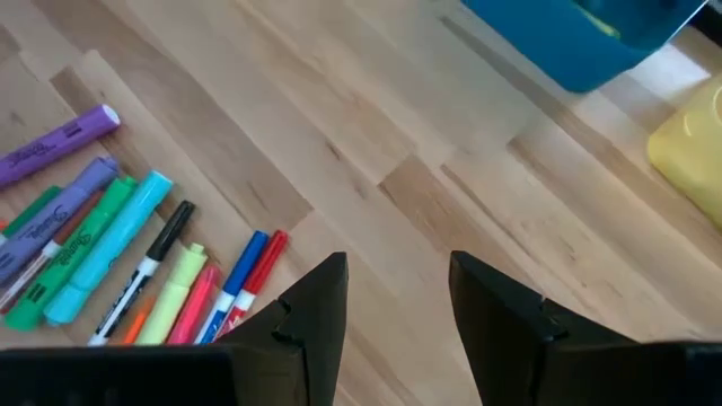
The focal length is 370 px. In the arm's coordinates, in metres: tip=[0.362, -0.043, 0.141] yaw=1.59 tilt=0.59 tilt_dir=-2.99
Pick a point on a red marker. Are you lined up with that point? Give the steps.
Red marker: pixel (279, 240)
Going straight down, the gripper lands at: (400, 279)
Gap right in the image ≈ -0.085 m
Gap up in the image ≈ 0.026 m
Image right, in the arm's axes = (cos(yaw), sin(yaw)) = (cos(1.59), sin(1.59)) = (-0.019, 1.000)
Image up, in the arm's axes = (-sin(yaw), cos(yaw)) = (-1.000, -0.019)
Move = gap right · image right + gap up · image up = -0.085 · (-0.019, 1.000) + 0.026 · (-1.000, -0.019) = (-0.024, -0.085) m
Target = tip + move = (0.362, -0.043) + (-0.024, -0.085) = (0.338, -0.128) m
Distance to move = √((-0.024)² + (-0.085)²) = 0.088 m
Lined up (within 0.02 m)? 0.088 ≥ 0.02, so no
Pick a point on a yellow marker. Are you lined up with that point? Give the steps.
Yellow marker: pixel (176, 288)
Going straight down, the gripper lands at: (400, 279)
Gap right in the image ≈ -0.152 m
Gap up in the image ≈ -0.007 m
Image right, in the arm's axes = (cos(yaw), sin(yaw)) = (cos(1.59), sin(1.59)) = (-0.019, 1.000)
Image up, in the arm's axes = (-sin(yaw), cos(yaw)) = (-1.000, -0.019)
Move = gap right · image right + gap up · image up = -0.152 · (-0.019, 1.000) + (-0.007) · (-1.000, -0.019) = (0.010, -0.152) m
Target = tip + move = (0.362, -0.043) + (0.010, -0.152) = (0.372, -0.195) m
Distance to move = √(0.010² + (-0.152)²) = 0.152 m
Lined up (within 0.02 m)? 0.152 ≥ 0.02, so no
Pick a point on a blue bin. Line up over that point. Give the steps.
Blue bin: pixel (582, 56)
Going straight down, the gripper lands at: (400, 279)
Gap right in the image ≈ 0.129 m
Gap up in the image ≈ 0.148 m
Image right, in the arm's axes = (cos(yaw), sin(yaw)) = (cos(1.59), sin(1.59)) = (-0.019, 1.000)
Image up, in the arm's axes = (-sin(yaw), cos(yaw)) = (-1.000, -0.019)
Move = gap right · image right + gap up · image up = 0.129 · (-0.019, 1.000) + 0.148 · (-1.000, -0.019) = (-0.150, 0.126) m
Target = tip + move = (0.362, -0.043) + (-0.150, 0.126) = (0.212, 0.083) m
Distance to move = √((-0.150)² + 0.126²) = 0.196 m
Lined up before the move (within 0.02 m)? 0.196 ≥ 0.02, so no
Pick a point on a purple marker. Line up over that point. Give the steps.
Purple marker: pixel (34, 235)
Going straight down, the gripper lands at: (400, 279)
Gap right in the image ≈ -0.259 m
Gap up in the image ≈ 0.029 m
Image right, in the arm's axes = (cos(yaw), sin(yaw)) = (cos(1.59), sin(1.59)) = (-0.019, 1.000)
Image up, in the arm's axes = (-sin(yaw), cos(yaw)) = (-1.000, -0.019)
Move = gap right · image right + gap up · image up = -0.259 · (-0.019, 1.000) + 0.029 · (-1.000, -0.019) = (-0.024, -0.260) m
Target = tip + move = (0.362, -0.043) + (-0.024, -0.260) = (0.338, -0.303) m
Distance to move = √((-0.024)² + (-0.260)²) = 0.261 m
Lined up before the move (within 0.02 m)? 0.261 ≥ 0.02, so no
